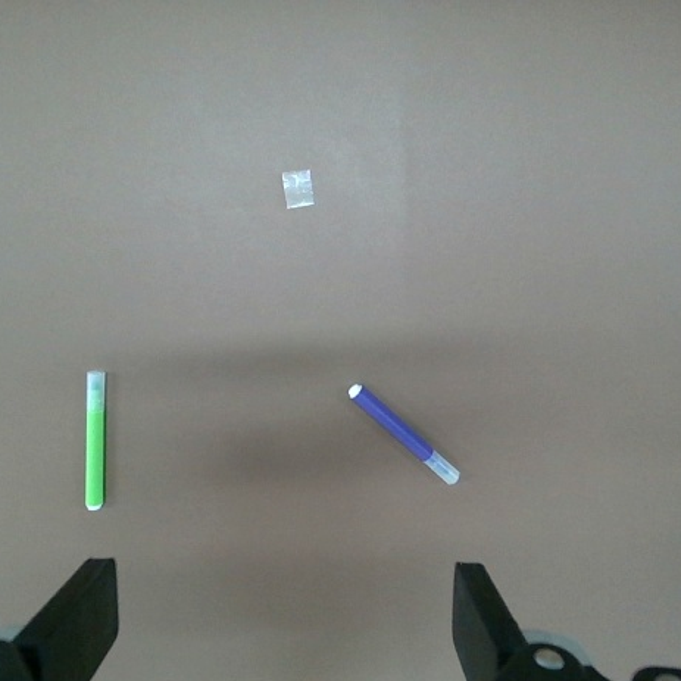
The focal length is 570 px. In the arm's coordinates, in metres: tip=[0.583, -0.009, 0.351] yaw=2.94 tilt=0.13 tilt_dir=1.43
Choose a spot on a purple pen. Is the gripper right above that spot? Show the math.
Purple pen: pixel (359, 393)
Going straight down, the gripper lands at: (308, 342)
Error right in the image ≈ 0.044 m
Error up in the image ≈ -0.047 m
Image right, in the arm's axes = (cos(yaw), sin(yaw)) = (cos(2.94), sin(2.94)) = (-0.980, 0.200)
Image up, in the arm's axes = (-sin(yaw), cos(yaw)) = (-0.200, -0.980)
Move = error right * image right + error up * image up = 0.044 * (-0.980, 0.200) + (-0.047) * (-0.200, -0.980) = (-0.034, 0.055) m
Goal = tip + move = (0.583, -0.009) + (-0.034, 0.055) = (0.549, 0.046) m
Distance to move = sqrt((-0.034)^2 + 0.055^2) = 0.065 m
Lined up (within 0.02 m)? 0.065 >= 0.02, so no
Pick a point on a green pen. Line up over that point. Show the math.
Green pen: pixel (94, 459)
Going straight down, the gripper lands at: (308, 342)
Error right in the image ≈ -0.201 m
Error up in the image ≈ -0.104 m
Image right, in the arm's axes = (cos(yaw), sin(yaw)) = (cos(2.94), sin(2.94)) = (-0.980, 0.200)
Image up, in the arm's axes = (-sin(yaw), cos(yaw)) = (-0.200, -0.980)
Move = error right * image right + error up * image up = -0.201 * (-0.980, 0.200) + (-0.104) * (-0.200, -0.980) = (0.218, 0.062) m
Goal = tip + move = (0.583, -0.009) + (0.218, 0.062) = (0.801, 0.053) m
Distance to move = sqrt(0.218^2 + 0.062^2) = 0.227 m
Already lined up (within 0.02 m)? 0.227 >= 0.02, so no
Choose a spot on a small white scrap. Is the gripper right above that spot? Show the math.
Small white scrap: pixel (297, 183)
Going straight down, the gripper lands at: (308, 342)
Error right in the image ≈ -0.004 m
Error up in the image ≈ 0.137 m
Image right, in the arm's axes = (cos(yaw), sin(yaw)) = (cos(2.94), sin(2.94)) = (-0.980, 0.200)
Image up, in the arm's axes = (-sin(yaw), cos(yaw)) = (-0.200, -0.980)
Move = error right * image right + error up * image up = -0.004 * (-0.980, 0.200) + 0.137 * (-0.200, -0.980) = (-0.023, -0.135) m
Goal = tip + move = (0.583, -0.009) + (-0.023, -0.135) = (0.560, -0.144) m
Distance to move = sqrt((-0.023)^2 + (-0.135)^2) = 0.137 m
Lined up (within 0.02 m)? 0.137 >= 0.02, so no
